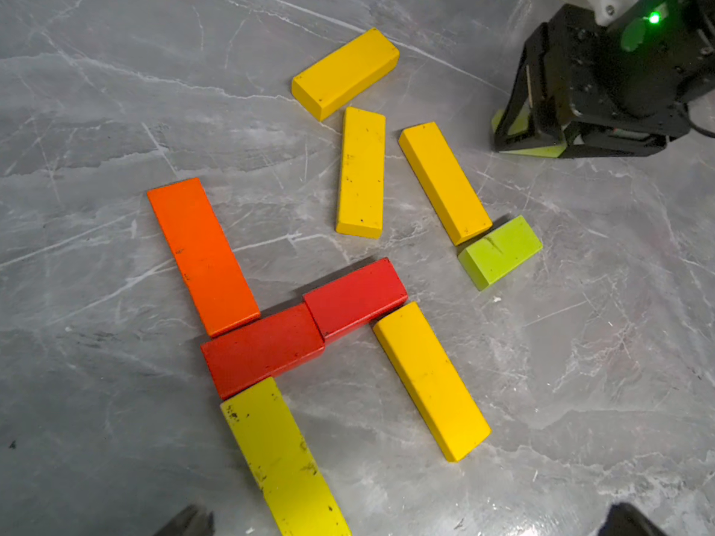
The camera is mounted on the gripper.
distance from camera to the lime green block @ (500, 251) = 11 inches
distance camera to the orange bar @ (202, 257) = 10 inches
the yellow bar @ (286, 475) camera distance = 8 inches
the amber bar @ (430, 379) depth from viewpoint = 9 inches
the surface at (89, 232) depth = 10 inches
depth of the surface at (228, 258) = 10 inches
